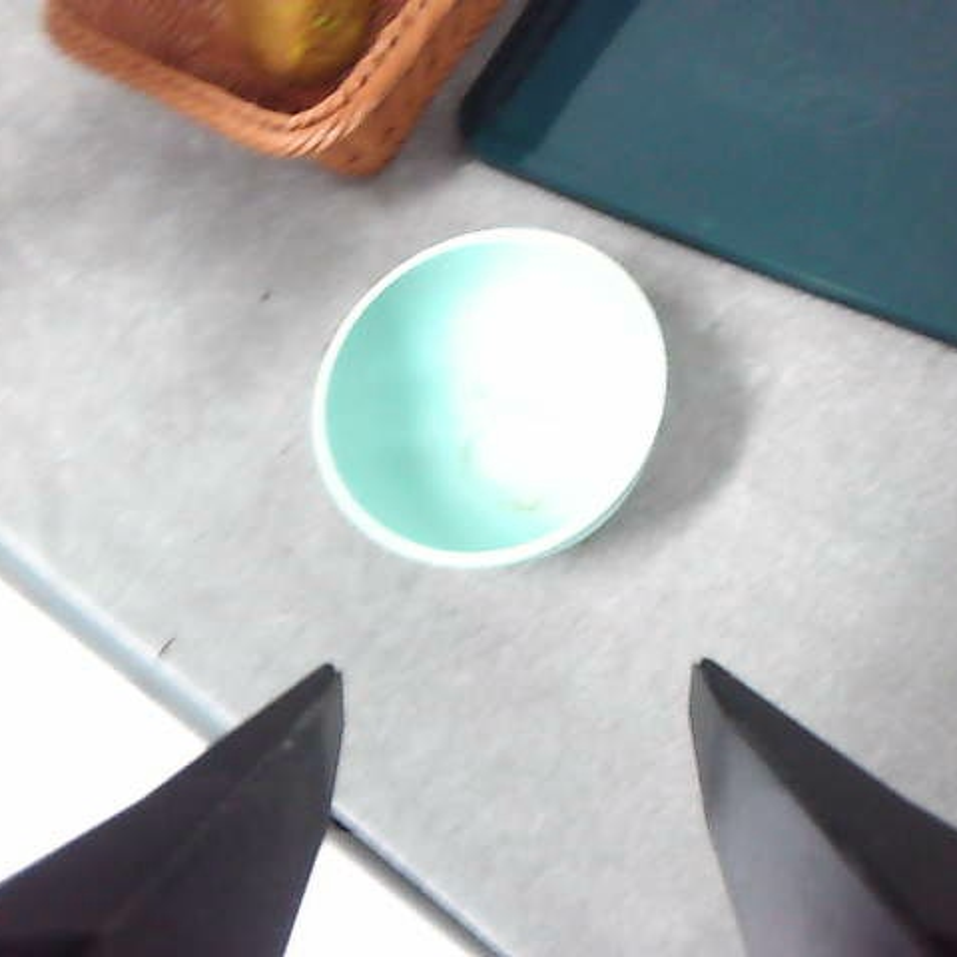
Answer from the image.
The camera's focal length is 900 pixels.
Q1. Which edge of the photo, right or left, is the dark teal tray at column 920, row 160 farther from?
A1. left

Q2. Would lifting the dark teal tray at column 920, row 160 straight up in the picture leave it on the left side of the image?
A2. no

